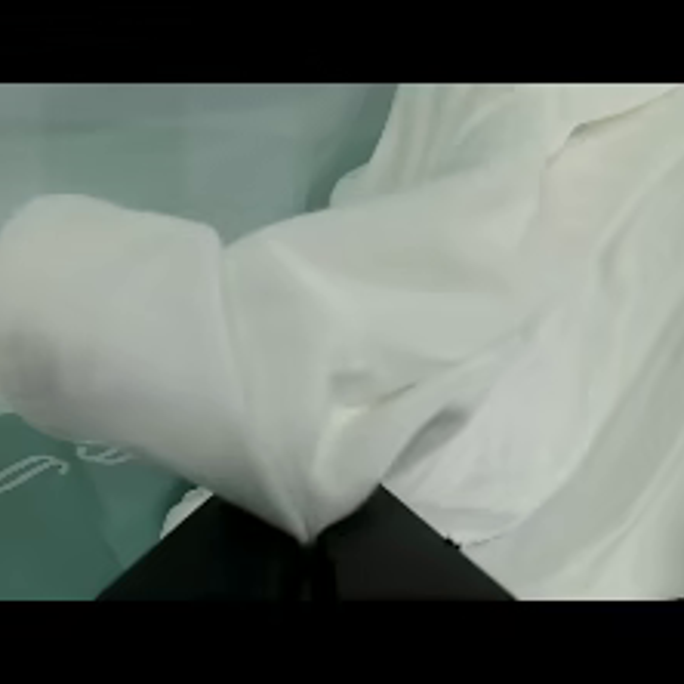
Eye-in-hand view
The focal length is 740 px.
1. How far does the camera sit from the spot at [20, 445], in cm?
21.3 cm.
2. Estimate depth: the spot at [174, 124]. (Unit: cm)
21.3 cm.
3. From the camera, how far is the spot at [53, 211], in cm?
19.7 cm.
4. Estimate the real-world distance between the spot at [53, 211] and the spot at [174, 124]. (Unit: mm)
43 mm.
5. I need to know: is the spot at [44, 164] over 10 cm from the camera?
Yes.
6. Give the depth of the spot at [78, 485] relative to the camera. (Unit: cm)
22.8 cm.
